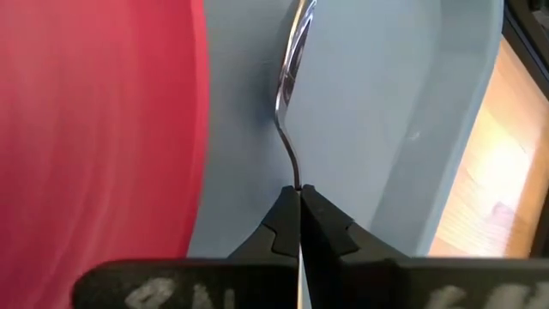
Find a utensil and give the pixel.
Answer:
(290, 94)

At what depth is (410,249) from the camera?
0.16 meters

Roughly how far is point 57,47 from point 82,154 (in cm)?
3.2

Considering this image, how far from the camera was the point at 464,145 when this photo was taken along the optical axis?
177 millimetres

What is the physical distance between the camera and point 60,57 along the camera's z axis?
81mm

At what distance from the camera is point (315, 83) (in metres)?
0.13

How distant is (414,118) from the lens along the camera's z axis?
160 millimetres

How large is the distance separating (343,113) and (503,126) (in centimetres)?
14.6

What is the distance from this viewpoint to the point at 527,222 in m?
0.23

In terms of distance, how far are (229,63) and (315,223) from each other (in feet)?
0.23

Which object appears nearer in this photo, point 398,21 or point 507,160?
point 398,21

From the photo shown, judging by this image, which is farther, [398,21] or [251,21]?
[398,21]

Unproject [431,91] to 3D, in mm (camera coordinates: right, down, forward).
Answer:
(95, -38, 164)

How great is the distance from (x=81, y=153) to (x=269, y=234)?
6.4 cm

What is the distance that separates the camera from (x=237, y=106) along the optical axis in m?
0.11

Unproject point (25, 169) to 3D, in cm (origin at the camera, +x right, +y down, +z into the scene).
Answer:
(-7.3, 0.4, 8.2)

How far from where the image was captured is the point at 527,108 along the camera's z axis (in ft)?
0.70

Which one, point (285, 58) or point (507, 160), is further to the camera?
point (507, 160)
